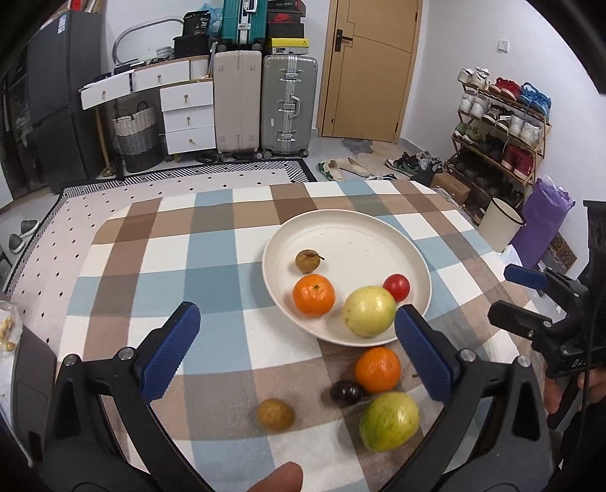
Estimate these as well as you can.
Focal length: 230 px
Would a sleeve tailored to the yellow-green guava be too loose on the dark cherry located at (345, 394)?
=> yes
Measuring in pixels up from the bottom edge of the photo, is the dark cherry located at (345, 394) at a lesser height than the yellow-green guava?
=> yes
If each were laid down on its own shelf, which would need the longer shelf, the dark cherry located at (345, 394) or the yellow-green guava?
=> the yellow-green guava
